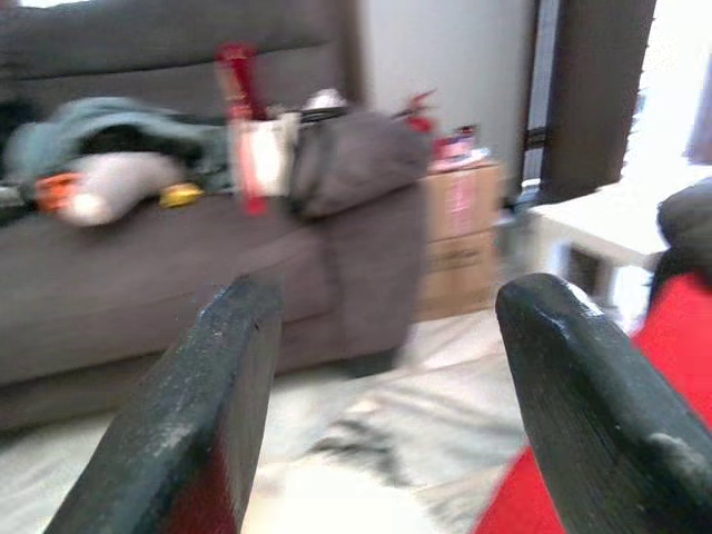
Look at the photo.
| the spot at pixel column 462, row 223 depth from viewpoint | 1.12 m |
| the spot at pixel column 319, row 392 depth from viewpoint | 1.01 m |
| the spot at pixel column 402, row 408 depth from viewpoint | 0.95 m |
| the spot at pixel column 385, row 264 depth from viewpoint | 0.91 m |
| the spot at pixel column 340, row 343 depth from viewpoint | 0.97 m |
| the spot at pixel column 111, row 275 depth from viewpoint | 0.80 m |
